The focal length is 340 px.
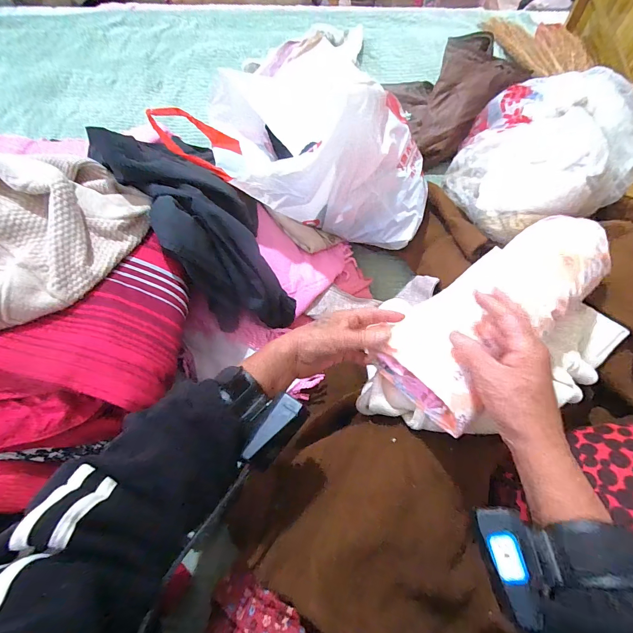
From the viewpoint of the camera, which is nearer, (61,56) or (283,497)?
(283,497)

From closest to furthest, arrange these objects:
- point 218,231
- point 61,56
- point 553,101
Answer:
point 218,231, point 553,101, point 61,56

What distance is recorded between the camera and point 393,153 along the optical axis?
0.489 meters

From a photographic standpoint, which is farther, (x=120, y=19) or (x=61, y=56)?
(x=120, y=19)

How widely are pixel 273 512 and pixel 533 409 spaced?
28.5 centimetres

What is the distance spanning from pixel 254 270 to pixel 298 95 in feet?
1.204

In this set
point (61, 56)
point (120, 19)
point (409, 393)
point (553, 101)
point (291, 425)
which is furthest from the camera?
point (120, 19)

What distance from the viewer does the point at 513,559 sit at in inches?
9.31

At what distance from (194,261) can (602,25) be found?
1107mm

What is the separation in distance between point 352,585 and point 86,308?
1.285ft

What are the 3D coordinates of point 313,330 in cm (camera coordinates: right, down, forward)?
(-0.4, 1.5, 36.2)

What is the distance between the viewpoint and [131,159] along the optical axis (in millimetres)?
412

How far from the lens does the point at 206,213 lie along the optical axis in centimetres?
41.4

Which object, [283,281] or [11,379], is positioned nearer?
[11,379]

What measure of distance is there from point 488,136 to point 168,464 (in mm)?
660

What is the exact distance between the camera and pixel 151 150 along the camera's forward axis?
440 millimetres

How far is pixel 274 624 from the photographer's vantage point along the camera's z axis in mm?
323

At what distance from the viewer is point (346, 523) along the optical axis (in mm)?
336

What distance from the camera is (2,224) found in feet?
1.189

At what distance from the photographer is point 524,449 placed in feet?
0.845

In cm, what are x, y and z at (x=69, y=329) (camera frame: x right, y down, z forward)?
(-26.2, 1.4, 36.1)

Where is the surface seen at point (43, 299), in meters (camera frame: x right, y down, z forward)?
(-0.289, -0.018, 0.360)

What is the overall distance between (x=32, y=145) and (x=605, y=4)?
1278 millimetres
